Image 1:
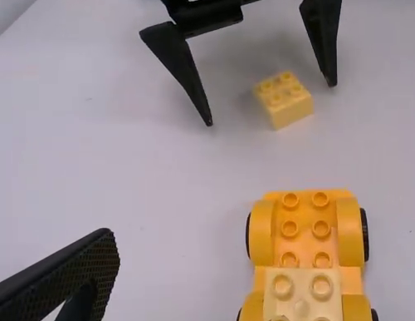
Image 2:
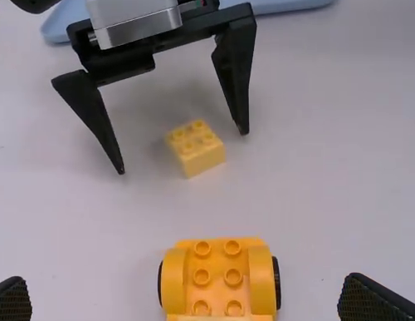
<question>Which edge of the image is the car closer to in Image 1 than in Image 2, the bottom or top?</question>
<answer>top</answer>
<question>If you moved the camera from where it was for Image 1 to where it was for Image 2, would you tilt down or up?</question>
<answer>up</answer>
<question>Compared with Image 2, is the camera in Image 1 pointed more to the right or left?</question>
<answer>left</answer>
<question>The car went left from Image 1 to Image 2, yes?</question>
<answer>yes</answer>
